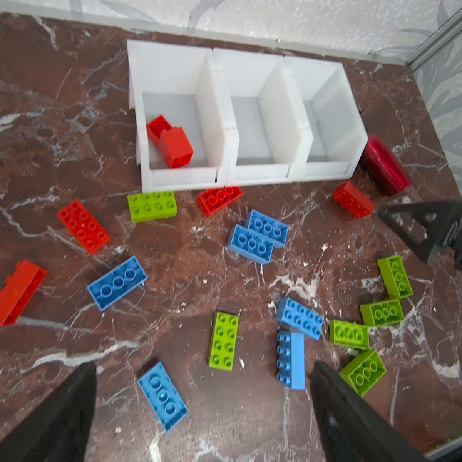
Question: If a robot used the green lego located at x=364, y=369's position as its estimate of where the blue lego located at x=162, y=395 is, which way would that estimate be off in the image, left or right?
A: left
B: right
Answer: B

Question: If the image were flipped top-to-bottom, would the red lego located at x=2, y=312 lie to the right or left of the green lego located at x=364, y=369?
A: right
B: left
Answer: B

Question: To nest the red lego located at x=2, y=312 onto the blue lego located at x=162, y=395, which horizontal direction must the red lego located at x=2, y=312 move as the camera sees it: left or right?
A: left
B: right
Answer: B

